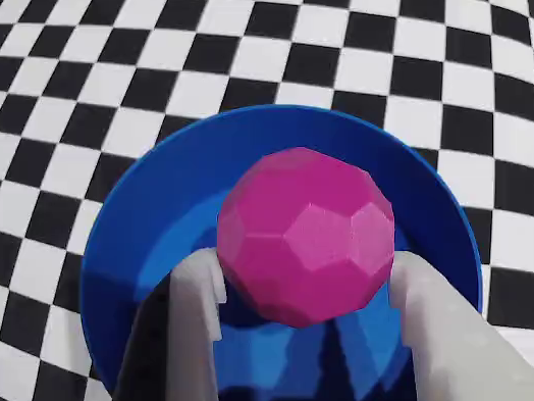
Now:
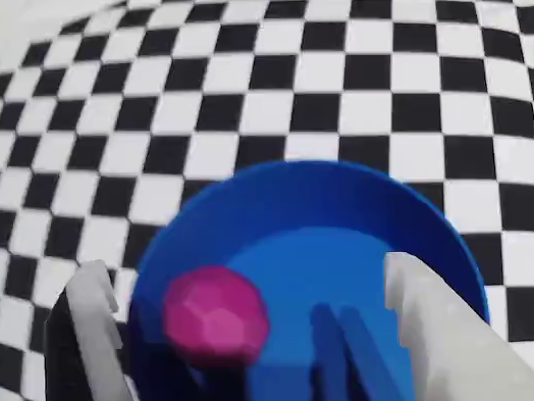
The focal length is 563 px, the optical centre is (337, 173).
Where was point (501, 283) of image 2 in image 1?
[488, 263]
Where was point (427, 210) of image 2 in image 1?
[426, 171]
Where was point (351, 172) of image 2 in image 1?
[348, 122]
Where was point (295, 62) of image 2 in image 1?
[296, 13]
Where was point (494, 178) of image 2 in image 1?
[491, 154]
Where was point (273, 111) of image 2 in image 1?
[268, 58]
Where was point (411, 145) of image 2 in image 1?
[408, 109]
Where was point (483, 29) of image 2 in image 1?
[492, 6]
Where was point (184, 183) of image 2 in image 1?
[165, 119]
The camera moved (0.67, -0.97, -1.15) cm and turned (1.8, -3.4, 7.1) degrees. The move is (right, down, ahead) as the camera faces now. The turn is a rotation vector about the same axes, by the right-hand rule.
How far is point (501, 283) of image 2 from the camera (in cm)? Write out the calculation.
Same point in image 1: (488, 263)
Lens distortion: too large to triangulate
Depth by eye ≈ 18.0 cm
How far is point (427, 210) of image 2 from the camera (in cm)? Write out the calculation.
Same point in image 1: (426, 171)
Lens distortion: small
Without the rotation = (426, 171) rotated by (-1.8, 3.4, -7.1) degrees = (461, 176)
Parallax in x = 461 - 427 = 34 px
Pixels from centre = 461 - 337 = 124 px
Depth = (focal length * move right - pixels from centre * move ahead) / parallax = (563 * 0.67 - 124 * (-1.15)) / 34 = (377.21 - (-142.6)) / 34 = 519.81 / 34 = 15.3 cm
